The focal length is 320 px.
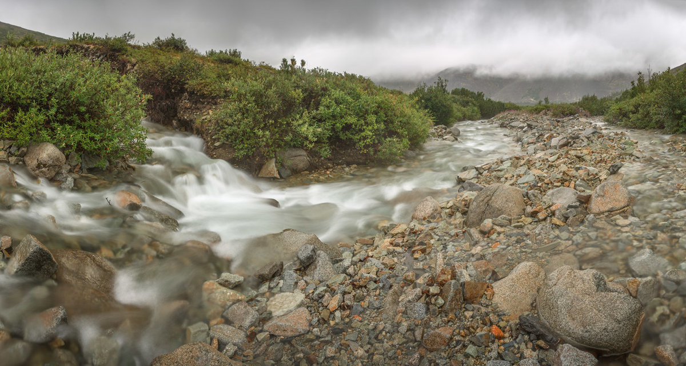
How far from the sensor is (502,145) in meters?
17.0

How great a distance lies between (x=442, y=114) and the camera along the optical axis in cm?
2375

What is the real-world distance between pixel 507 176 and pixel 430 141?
9444 mm

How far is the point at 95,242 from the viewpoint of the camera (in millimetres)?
5016

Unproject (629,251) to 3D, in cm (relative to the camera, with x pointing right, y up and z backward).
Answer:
(357, -85, -403)

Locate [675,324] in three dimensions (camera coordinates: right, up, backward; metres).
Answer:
(2.97, -1.26, -2.89)

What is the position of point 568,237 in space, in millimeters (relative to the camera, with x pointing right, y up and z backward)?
(3315, -807, -4758)

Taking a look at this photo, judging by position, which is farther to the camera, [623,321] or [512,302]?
[512,302]

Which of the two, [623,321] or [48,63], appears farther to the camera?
[48,63]

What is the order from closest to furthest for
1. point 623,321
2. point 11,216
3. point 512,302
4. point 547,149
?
point 623,321 < point 512,302 < point 11,216 < point 547,149

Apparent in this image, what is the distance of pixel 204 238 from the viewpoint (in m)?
6.35

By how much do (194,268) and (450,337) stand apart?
4.11 metres

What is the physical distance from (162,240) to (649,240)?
736 centimetres

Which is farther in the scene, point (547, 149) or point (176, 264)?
point (547, 149)

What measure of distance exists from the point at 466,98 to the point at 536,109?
7.47 meters

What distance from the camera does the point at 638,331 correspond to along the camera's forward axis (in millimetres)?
2977

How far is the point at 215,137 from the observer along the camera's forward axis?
11.1 meters

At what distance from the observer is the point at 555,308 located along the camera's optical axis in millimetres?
3314

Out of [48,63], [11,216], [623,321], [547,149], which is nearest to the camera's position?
[623,321]

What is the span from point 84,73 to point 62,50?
1345 cm

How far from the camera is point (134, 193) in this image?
674 cm

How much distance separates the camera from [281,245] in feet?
20.1

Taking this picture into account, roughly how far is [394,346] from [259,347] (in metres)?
1.59
